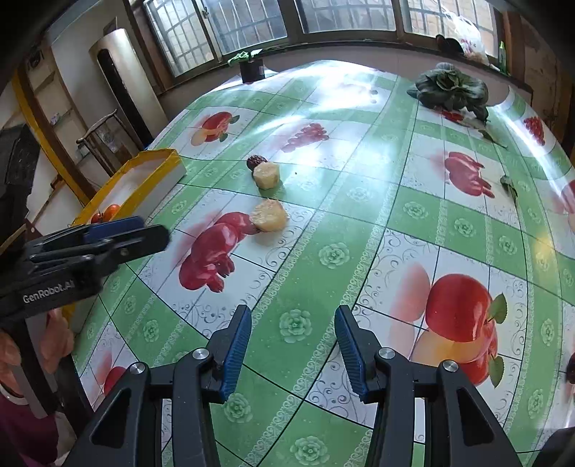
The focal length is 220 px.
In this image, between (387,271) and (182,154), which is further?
(182,154)

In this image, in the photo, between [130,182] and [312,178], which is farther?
[130,182]

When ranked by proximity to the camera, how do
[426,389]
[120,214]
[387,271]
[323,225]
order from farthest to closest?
1. [120,214]
2. [323,225]
3. [387,271]
4. [426,389]

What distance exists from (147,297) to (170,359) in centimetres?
7.0

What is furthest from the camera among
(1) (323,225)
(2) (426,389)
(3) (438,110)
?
(3) (438,110)

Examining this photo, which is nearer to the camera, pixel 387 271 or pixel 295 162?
pixel 387 271

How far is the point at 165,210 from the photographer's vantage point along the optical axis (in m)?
0.252

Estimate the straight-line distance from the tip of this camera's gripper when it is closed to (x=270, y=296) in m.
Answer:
0.028

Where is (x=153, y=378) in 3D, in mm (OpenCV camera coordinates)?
(-51, 47, 63)

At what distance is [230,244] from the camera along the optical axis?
0.620 feet

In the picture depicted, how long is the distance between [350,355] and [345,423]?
53 mm

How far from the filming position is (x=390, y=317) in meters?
0.125

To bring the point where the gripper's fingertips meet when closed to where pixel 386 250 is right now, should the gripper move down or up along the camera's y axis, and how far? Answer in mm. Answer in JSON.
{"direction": "up", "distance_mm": 40}

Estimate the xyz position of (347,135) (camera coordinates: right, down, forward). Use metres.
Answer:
(0.077, -0.158, 0.255)

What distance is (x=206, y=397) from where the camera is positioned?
62mm

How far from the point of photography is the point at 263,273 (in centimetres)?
16.4

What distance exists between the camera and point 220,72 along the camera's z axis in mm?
1115

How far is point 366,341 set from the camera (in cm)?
8.6

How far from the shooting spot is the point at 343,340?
3.91 inches

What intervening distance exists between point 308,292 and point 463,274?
0.117m

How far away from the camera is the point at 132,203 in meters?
0.221

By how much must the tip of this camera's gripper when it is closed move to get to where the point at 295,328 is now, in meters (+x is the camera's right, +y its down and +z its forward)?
(0.003, 0.010, 0.006)

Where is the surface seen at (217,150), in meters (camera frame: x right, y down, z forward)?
(-0.115, -0.168, 0.315)

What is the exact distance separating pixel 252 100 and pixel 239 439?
0.480 metres

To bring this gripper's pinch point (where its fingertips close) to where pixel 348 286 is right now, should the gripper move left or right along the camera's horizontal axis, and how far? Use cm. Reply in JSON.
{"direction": "right", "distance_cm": 3.9}

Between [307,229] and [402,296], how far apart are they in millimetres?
91

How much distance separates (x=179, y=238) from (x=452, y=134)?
39.1 cm
